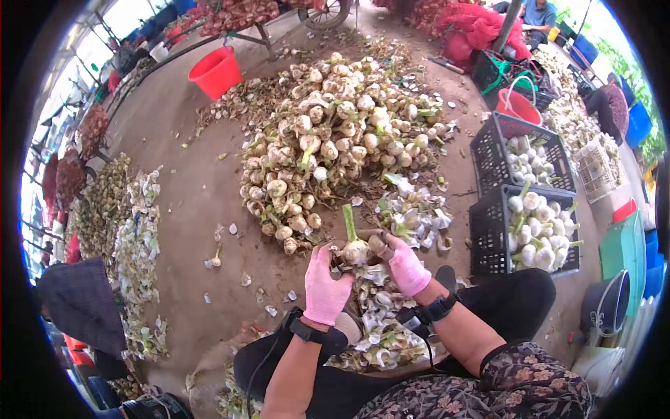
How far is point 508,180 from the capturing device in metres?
0.52

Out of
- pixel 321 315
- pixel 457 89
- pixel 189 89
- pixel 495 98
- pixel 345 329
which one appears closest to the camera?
pixel 321 315

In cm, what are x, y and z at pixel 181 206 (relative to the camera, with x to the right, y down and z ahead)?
(-78.9, -0.1, 79.9)

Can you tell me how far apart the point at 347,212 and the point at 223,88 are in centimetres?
111.8

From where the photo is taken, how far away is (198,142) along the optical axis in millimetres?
930

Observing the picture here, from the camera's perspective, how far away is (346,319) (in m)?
0.57

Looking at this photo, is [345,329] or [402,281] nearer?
[402,281]

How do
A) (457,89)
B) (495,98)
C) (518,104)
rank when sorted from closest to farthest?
(518,104)
(495,98)
(457,89)

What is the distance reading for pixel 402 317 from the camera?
31.7 cm

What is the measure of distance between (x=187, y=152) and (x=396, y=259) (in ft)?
3.93

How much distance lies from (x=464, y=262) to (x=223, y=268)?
91.7cm

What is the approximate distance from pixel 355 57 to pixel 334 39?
1.065 feet

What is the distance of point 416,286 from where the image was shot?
0.31 metres

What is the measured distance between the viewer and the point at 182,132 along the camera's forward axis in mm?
954

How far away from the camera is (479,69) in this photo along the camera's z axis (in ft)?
2.91

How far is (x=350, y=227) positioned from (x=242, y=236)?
1.879ft

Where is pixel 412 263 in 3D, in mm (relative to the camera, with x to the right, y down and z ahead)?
(101, 89, 314)

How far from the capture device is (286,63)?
3.488 feet

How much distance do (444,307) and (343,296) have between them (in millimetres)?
166

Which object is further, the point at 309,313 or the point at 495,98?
the point at 495,98

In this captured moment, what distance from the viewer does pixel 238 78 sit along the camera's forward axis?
0.98m

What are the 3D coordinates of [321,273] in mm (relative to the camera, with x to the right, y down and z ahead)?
(-39, 101, 315)

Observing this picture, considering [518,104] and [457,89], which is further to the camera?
[457,89]
